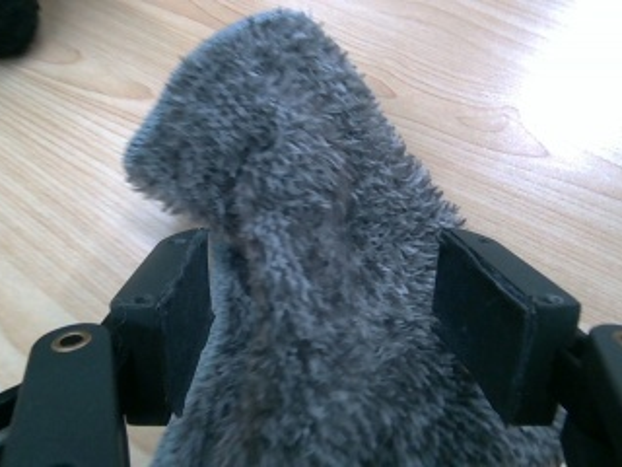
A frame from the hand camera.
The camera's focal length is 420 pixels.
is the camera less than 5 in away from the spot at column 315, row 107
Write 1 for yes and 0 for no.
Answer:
0
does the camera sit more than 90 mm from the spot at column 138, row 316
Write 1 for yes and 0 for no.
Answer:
0
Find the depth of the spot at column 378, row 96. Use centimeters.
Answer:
19.1 cm.
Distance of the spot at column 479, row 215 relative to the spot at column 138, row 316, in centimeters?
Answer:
13.6 cm.
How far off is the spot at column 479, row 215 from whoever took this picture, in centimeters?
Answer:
16.4 cm.
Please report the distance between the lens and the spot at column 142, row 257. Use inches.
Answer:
6.2 in.
